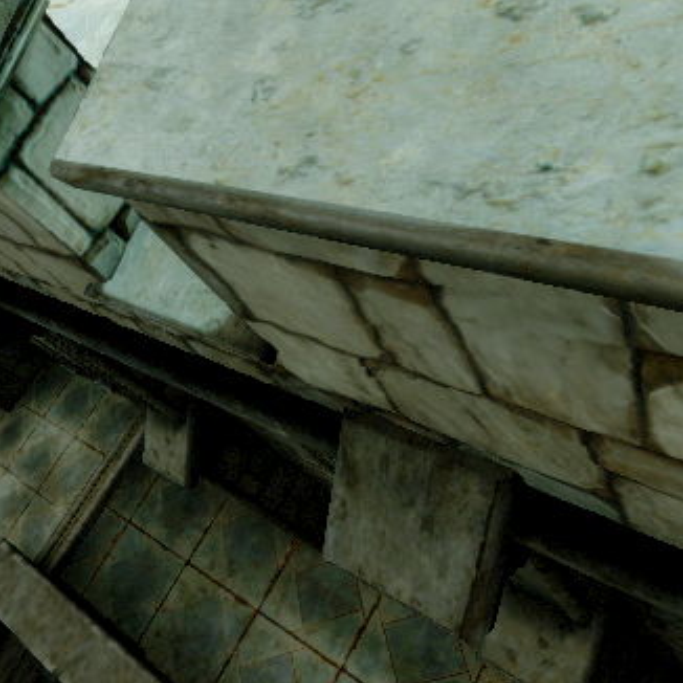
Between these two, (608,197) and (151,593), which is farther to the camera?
(151,593)

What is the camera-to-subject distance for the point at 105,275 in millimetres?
2687

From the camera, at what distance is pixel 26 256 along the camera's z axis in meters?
3.06

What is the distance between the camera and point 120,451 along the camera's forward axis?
32.0ft

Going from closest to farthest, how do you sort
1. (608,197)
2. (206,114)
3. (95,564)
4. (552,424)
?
(608,197) → (206,114) → (552,424) → (95,564)

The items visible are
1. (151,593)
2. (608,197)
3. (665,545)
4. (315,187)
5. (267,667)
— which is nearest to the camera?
(608,197)

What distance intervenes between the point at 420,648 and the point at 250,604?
217 centimetres

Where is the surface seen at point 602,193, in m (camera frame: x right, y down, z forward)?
(0.32, -0.17, 0.83)

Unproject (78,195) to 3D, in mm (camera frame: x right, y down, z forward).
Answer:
(-958, -512, 2543)

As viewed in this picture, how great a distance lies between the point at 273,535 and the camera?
7914mm

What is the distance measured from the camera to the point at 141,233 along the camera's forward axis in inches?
107

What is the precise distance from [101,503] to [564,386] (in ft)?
30.4

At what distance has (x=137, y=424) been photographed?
9.91m

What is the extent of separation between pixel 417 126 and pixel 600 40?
0.26 metres

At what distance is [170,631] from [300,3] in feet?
26.1

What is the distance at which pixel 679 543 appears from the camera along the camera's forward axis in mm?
1658

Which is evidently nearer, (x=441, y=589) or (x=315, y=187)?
(x=315, y=187)

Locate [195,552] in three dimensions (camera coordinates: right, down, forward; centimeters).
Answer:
(-185, 271, 829)

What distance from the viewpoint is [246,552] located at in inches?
313

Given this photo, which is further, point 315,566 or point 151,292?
point 315,566

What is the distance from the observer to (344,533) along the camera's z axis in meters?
2.28

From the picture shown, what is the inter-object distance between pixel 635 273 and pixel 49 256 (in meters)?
2.52

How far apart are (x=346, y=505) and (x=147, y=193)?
1291mm
